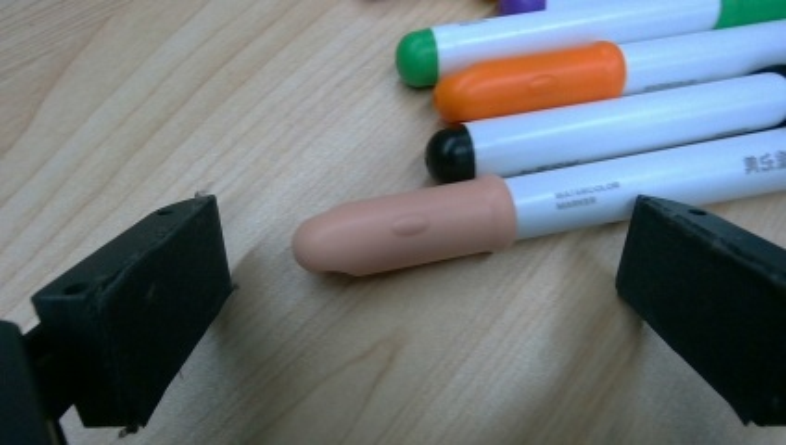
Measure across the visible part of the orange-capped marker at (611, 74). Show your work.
Real size ≈ 1.4 cm
Opposite edges: (606, 42), (615, 95)
Size in the image = √((615 − 606)² + (95 − 42)²) = 54 px
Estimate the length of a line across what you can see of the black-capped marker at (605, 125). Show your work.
Real size ≈ 1.4 cm
Opposite edges: (602, 102), (611, 157)
Size in the image = √((611 − 602)² + (157 − 102)²) = 56 px
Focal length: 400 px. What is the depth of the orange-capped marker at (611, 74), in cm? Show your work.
Depth = focal length × real size / size in the image = 400 × 1.4 / 54 = 10.4 cm
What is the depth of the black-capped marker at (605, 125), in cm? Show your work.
Depth = focal length × real size / size in the image = 400 × 1.4 / 56 = 10.0 cm
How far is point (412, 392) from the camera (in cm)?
8.5
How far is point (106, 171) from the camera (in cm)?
10.5
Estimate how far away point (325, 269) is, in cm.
8.6
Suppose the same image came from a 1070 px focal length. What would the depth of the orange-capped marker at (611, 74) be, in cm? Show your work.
Depth = focal length × real size / size in the image = 1070 × 1.4 / 54 = 27.7 cm
